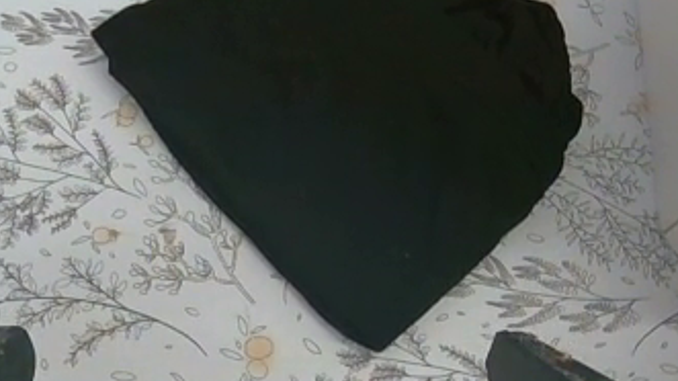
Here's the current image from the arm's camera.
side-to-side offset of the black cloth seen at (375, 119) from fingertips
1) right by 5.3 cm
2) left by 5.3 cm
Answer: 1) right by 5.3 cm
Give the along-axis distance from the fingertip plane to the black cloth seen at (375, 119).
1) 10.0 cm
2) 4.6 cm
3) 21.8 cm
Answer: 3) 21.8 cm
